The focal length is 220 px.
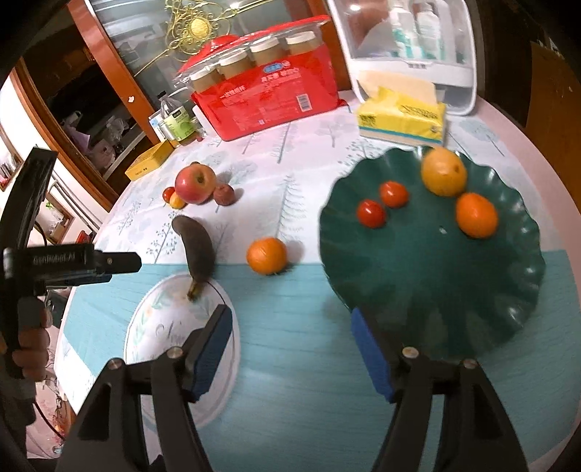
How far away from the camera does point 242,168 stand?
379 millimetres

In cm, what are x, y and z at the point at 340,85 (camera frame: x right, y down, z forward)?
(12.9, -39.8, 47.6)

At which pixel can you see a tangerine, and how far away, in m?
(477, 216), 0.146 m

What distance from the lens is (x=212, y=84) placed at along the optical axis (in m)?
0.35

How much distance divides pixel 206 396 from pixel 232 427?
4.3 centimetres

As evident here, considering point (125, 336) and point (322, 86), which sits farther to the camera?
point (322, 86)

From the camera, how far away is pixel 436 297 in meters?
0.15

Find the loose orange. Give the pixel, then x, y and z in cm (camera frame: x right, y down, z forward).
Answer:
[267, 256], at (-2.1, 1.8, 20.2)

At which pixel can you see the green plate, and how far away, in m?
(473, 309), 0.130 m

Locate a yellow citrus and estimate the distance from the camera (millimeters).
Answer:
[444,172], 181 millimeters

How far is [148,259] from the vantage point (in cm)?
32.2

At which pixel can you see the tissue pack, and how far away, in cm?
(400, 119), 25.8 cm

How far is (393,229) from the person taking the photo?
20.4 centimetres

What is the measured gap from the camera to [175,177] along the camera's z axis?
0.48 metres

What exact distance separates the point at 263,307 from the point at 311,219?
0.11 metres

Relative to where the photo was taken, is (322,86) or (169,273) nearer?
(169,273)

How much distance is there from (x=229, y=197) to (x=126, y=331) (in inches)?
10.34

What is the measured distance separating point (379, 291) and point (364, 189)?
0.394 feet

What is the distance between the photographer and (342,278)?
0.18 m

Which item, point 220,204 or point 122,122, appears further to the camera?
point 122,122

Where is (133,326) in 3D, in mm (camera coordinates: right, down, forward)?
(-230, 128, 246)

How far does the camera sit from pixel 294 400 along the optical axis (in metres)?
0.15
